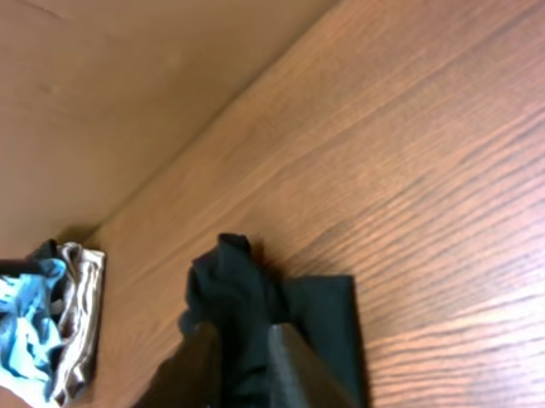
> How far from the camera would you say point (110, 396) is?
678 mm
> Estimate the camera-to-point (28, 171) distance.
608 mm
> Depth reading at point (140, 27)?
446 mm
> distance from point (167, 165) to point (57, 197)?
203 mm
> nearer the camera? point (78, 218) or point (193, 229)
point (193, 229)
